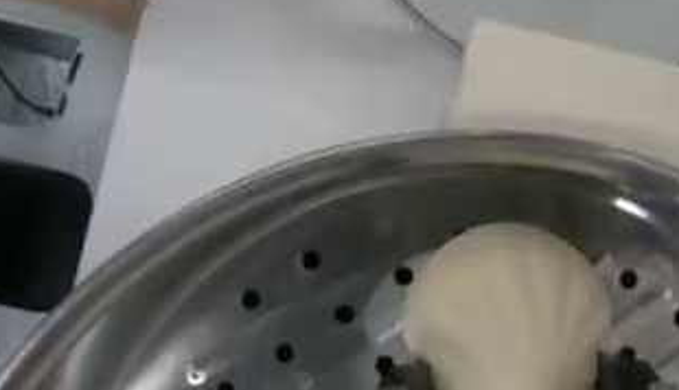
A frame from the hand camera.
Please tell me the depth of the spot at x=393, y=250 as seen from the camera. 270 mm.
Tell me how far into the scene the spot at x=309, y=29 sits, measured from the camera. 418 mm.
In this picture, how far from the camera is the spot at x=226, y=268? 274 mm.
Along the viewing direction, how far away is the spot at x=33, y=292? 957 mm.
